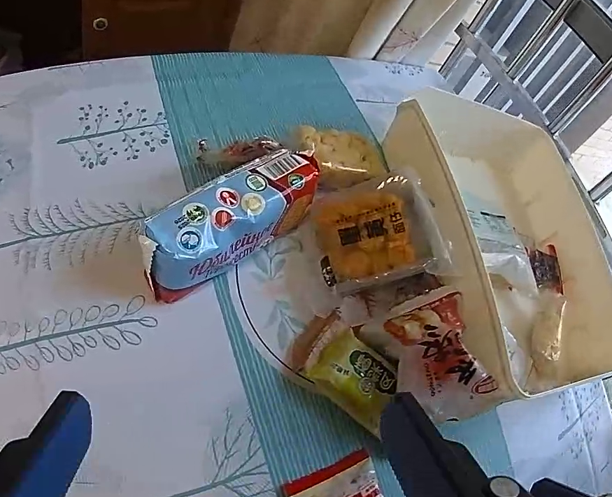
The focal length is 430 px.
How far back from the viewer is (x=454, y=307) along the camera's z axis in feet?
1.071

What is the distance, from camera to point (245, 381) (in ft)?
1.001

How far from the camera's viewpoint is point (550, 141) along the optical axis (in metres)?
0.509

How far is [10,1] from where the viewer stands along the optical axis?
860 mm

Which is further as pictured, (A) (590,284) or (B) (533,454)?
(A) (590,284)

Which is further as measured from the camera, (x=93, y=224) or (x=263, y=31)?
(x=263, y=31)

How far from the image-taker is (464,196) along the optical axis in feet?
1.576

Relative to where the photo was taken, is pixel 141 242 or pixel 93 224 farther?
pixel 93 224

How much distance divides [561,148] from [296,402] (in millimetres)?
562

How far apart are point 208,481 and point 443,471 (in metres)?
0.231

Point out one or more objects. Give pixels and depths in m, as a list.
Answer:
- worktop [140, 440]: 0.256 m
- biscuit pack [227, 224]: 0.299 m

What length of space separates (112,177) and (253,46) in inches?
25.24

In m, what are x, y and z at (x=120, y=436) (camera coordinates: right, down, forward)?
(-0.122, 0.127, 0.252)

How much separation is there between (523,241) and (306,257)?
30.3cm

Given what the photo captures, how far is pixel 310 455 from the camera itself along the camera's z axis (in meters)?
0.295

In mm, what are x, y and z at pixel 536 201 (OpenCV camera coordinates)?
(320, -69, 532)

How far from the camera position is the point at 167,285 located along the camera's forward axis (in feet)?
0.966

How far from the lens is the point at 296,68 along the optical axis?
517mm
